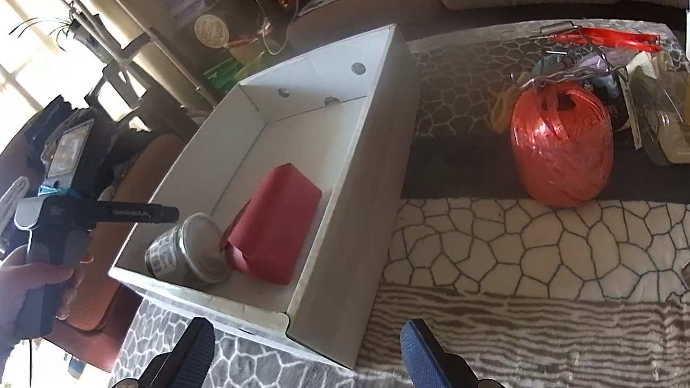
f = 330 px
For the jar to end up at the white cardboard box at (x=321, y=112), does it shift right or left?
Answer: right
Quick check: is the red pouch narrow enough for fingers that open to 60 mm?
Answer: no
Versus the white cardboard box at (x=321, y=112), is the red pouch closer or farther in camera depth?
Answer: closer
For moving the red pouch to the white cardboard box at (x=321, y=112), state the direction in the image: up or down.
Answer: up
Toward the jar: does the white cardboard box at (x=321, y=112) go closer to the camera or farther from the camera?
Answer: closer
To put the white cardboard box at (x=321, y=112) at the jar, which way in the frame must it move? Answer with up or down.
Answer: down
